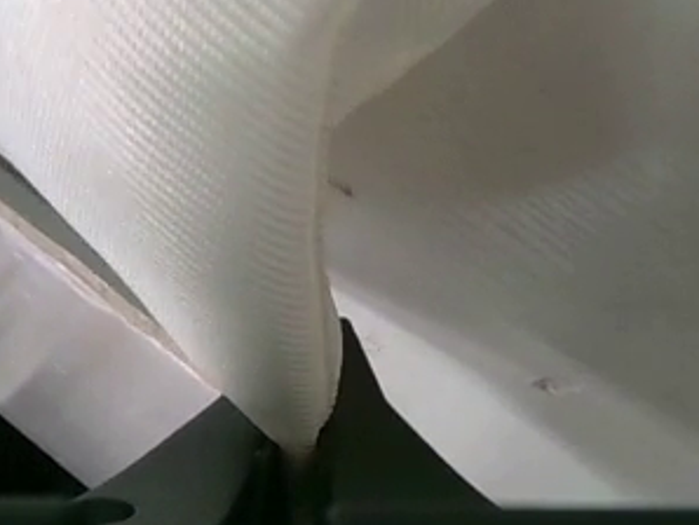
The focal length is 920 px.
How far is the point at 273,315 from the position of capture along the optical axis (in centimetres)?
10.9

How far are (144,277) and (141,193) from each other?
1.3 cm

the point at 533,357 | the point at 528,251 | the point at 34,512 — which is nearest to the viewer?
the point at 34,512

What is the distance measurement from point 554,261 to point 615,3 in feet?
0.16

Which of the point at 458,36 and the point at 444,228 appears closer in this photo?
the point at 458,36

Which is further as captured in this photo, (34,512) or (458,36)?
(458,36)

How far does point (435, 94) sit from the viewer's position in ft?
0.41

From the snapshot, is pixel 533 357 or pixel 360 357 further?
pixel 533 357

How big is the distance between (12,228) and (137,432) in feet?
0.58

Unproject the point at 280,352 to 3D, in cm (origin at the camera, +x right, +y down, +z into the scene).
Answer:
(-0.8, 1.1, 11.2)

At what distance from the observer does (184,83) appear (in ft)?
0.31

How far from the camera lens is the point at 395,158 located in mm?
141

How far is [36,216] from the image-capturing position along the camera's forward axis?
29.0cm

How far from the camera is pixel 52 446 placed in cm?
74.6

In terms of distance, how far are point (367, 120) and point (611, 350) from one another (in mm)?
52

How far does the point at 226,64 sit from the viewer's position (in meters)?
0.09

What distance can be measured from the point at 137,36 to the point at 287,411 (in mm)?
43

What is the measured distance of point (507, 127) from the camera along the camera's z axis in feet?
0.39

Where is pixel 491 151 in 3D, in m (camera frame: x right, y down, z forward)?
(0.019, -0.015, 0.125)

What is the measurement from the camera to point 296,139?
0.10 meters

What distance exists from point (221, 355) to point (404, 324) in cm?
7.6

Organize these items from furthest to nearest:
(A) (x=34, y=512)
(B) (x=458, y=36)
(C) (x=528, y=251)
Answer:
(C) (x=528, y=251), (B) (x=458, y=36), (A) (x=34, y=512)

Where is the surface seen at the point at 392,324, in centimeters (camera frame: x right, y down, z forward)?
(0.9, 1.2, 18.7)
